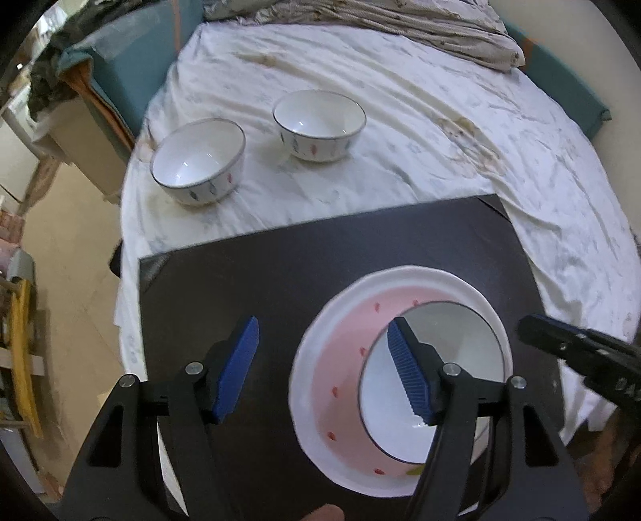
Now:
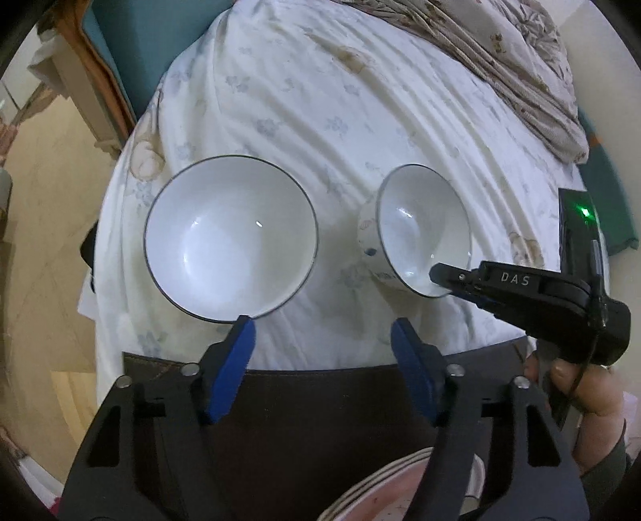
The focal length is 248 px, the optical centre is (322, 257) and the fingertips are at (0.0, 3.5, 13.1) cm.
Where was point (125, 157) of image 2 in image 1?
[133, 156]
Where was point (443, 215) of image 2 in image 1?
[342, 112]
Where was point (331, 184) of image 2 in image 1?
[264, 127]
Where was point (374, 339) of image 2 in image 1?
[315, 200]
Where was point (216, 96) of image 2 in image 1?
[181, 108]
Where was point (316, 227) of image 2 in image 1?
[244, 138]
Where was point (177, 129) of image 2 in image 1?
[163, 132]
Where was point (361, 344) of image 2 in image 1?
[305, 205]
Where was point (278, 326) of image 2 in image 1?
[237, 204]
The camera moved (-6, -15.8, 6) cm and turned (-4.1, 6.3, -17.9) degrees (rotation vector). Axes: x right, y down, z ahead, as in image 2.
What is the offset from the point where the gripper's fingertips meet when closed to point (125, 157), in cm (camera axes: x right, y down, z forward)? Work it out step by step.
In image 1: (133, 156)
Lens distortion: too large to triangulate
Depth ~ 16.9 cm
Right of the camera ~ -19.3 cm
Down from the camera ~ -9.8 cm
Offset = (right, down, depth) - fingertips = (-19.3, -9.8, 16.9) - (0.0, 3.5, 13.1) = (-19.3, -13.3, 3.8) cm
If I closed now, would that point be between the fingertips? no
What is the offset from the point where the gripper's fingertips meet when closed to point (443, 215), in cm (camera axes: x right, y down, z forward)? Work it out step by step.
In image 1: (342, 112)
Lens distortion: too large to triangulate
Depth ~ 21.8 cm
Right of the camera ~ 11.8 cm
Down from the camera ~ -4.1 cm
Offset = (right, down, depth) - fingertips = (11.8, -4.1, 21.8) - (0.0, 3.5, 13.1) = (11.8, -7.6, 8.7) cm
If I closed now, would that point be between the fingertips? no
